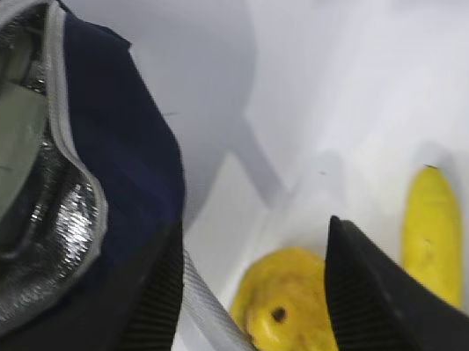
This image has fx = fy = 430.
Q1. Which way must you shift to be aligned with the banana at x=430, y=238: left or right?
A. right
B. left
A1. A

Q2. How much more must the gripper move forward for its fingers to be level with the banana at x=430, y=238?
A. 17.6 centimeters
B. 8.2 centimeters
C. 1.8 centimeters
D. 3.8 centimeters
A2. B

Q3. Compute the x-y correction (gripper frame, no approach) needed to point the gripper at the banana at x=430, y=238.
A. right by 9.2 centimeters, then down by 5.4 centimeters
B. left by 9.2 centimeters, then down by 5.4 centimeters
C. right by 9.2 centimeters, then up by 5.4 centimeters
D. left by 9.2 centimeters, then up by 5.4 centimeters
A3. A

